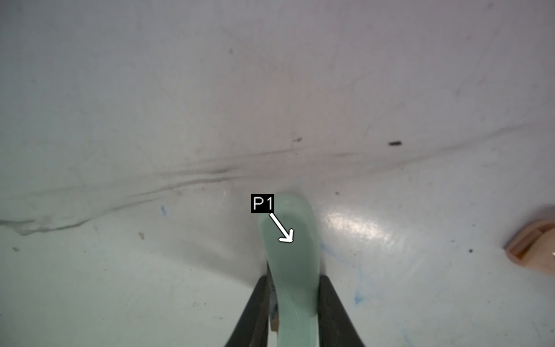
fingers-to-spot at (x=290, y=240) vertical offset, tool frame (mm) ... 30 up
